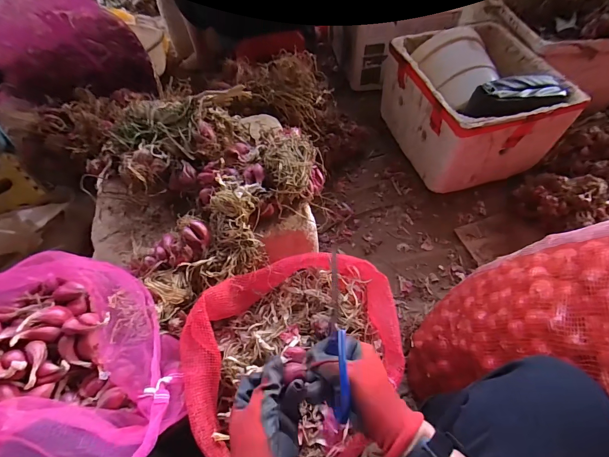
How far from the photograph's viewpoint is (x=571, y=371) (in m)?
0.354

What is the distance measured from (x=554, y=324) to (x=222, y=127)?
2.223 ft

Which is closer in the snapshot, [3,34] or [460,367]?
[460,367]

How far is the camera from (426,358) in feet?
2.482

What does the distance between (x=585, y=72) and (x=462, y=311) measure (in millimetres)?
1064

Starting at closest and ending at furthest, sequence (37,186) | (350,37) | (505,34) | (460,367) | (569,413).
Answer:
(569,413)
(460,367)
(37,186)
(505,34)
(350,37)

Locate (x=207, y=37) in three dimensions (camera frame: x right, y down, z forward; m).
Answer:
(-0.445, -0.879, 1.544)

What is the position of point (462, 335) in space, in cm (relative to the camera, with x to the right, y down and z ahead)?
(31.7, 21.5, 64.8)

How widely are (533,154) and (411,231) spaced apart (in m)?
0.513

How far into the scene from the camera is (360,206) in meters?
1.130

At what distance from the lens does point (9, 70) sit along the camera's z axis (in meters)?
1.058

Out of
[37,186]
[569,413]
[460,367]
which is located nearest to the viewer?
[569,413]

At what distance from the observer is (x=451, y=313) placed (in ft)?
2.314

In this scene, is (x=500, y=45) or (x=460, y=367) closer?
(x=460, y=367)

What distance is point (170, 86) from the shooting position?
0.955 metres

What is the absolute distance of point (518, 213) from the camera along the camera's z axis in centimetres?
106.6

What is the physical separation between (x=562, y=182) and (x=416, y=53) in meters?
0.666

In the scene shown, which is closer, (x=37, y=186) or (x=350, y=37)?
(x=37, y=186)

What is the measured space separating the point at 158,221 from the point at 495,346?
0.692 m

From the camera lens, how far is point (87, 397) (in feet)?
1.573

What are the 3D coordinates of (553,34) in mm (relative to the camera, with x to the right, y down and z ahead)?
(807, -627, 1040)

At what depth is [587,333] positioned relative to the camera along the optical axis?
37.6cm

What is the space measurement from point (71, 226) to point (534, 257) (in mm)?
1122
